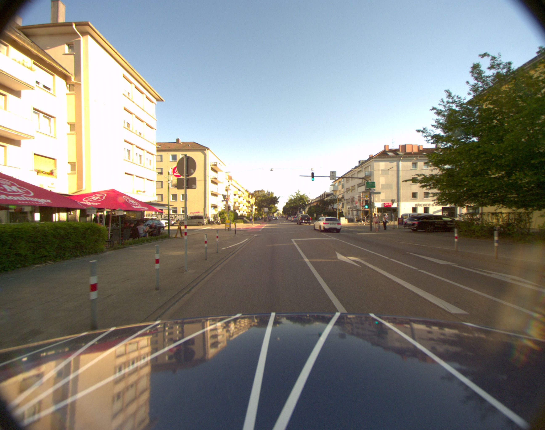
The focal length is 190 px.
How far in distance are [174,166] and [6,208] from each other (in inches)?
198

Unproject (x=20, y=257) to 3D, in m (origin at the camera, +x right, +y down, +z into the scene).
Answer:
(-6.74, 1.08, 5.10)

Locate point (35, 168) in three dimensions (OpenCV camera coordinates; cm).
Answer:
(-1445, -295, 1164)

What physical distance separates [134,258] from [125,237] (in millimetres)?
3376

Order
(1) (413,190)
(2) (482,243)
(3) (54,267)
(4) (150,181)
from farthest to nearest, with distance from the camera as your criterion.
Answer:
(1) (413,190) → (4) (150,181) → (2) (482,243) → (3) (54,267)

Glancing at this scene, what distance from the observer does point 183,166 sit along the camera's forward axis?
5209 mm

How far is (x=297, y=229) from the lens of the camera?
21073mm

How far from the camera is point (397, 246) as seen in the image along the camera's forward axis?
9956 mm

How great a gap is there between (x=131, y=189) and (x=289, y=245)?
51.7 feet

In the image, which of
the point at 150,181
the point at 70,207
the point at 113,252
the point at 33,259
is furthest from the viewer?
the point at 150,181

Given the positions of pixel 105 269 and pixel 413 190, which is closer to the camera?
pixel 105 269

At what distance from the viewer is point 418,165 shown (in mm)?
35909

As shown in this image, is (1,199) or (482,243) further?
(482,243)

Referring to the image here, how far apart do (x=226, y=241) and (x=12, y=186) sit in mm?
8974

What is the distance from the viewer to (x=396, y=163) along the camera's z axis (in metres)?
36.0

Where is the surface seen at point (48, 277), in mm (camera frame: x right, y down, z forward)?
(-6106, 1648, 5202)

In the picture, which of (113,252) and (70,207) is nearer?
(70,207)

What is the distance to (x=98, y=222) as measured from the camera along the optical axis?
14912 millimetres

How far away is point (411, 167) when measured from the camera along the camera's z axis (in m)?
35.9

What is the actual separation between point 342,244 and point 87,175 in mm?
17311

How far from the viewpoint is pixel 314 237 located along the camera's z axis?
13.8m

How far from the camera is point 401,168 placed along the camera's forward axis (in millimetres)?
35918

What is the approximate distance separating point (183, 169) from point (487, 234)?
15.2 m
